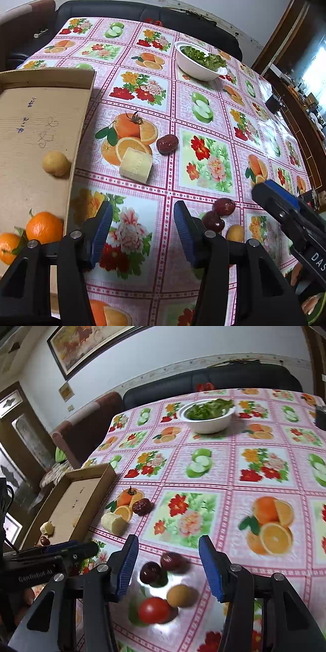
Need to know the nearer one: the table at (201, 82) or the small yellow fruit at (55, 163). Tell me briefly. The small yellow fruit is in front.
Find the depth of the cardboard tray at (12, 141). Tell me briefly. The cardboard tray at (12, 141) sits about 12.7 centimeters away.
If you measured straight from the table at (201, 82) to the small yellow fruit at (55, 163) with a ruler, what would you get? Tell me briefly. It's about 35.4 centimeters.
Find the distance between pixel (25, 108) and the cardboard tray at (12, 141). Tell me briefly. Close to 6.0 centimeters.
